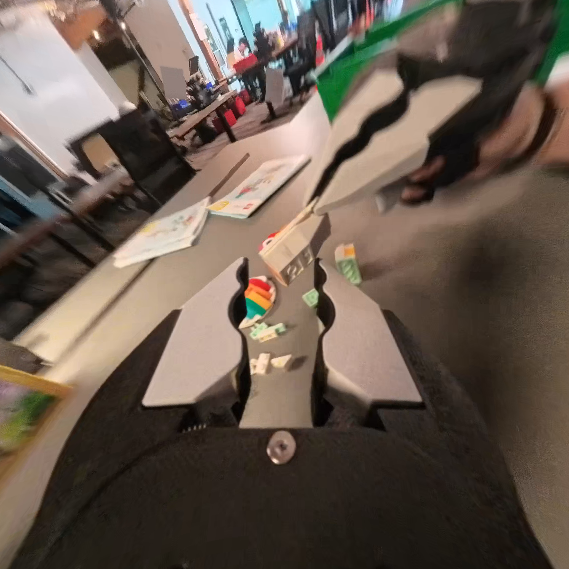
Relative to the camera, the grey table near (x=431, y=308) sits at a depth of 175 mm.
The distance from the camera to the tilted white lego block near (x=289, y=249) is 132 mm.
Comparing the surface at (x=288, y=22) with the surface at (x=242, y=198), the object at greater depth is the surface at (x=288, y=22).
From the look of it, the surface at (x=515, y=257) is 175 mm from the camera.
Of the surface at (x=354, y=398) and the surface at (x=13, y=41), the shallower in depth is the surface at (x=354, y=398).
A straight line from the tilted white lego block near (x=289, y=249) to the grey table near (x=431, y=308) would be 119 mm long.
